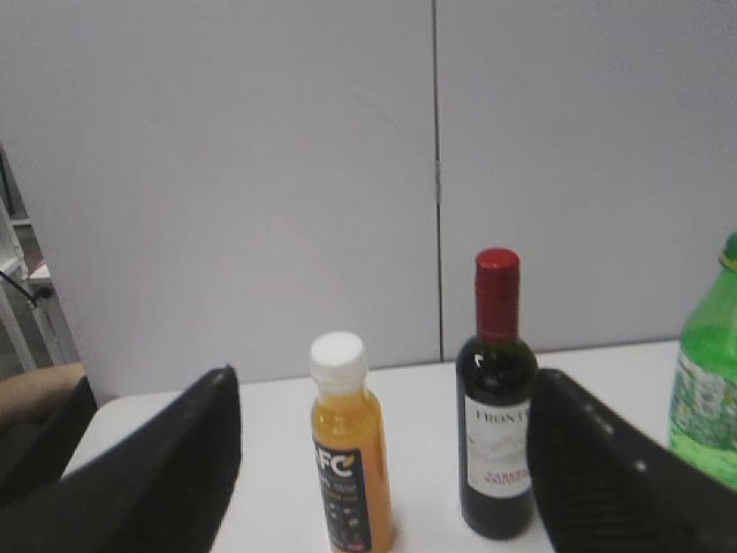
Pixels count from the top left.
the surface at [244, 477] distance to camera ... 53.3 centimetres
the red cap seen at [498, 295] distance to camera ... 35.6 centimetres
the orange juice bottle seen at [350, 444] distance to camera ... 37.7 centimetres
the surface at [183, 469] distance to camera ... 9.0 centimetres
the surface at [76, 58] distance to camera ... 49.7 centimetres
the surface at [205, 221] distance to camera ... 57.2 centimetres
